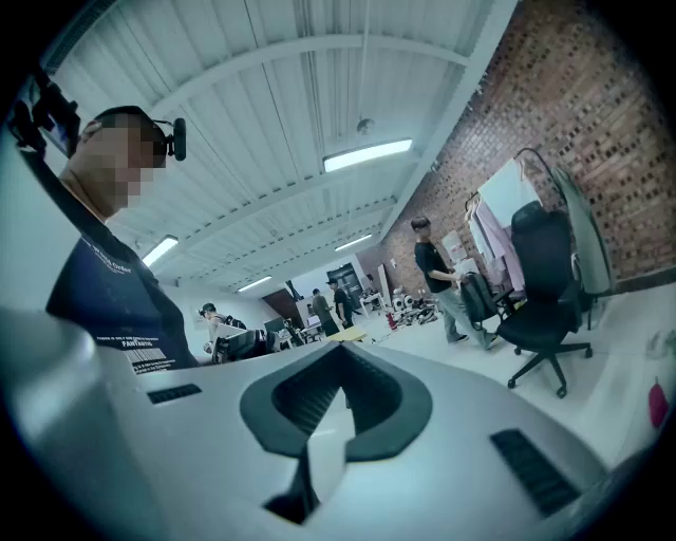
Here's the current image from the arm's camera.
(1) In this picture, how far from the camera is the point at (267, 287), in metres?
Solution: 4.887
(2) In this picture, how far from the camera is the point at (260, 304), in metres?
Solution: 5.502
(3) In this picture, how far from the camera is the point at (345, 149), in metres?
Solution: 1.995
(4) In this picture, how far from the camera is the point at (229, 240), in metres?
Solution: 2.792
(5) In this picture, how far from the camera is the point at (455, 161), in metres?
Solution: 1.779
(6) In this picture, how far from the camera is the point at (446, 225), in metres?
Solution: 2.578
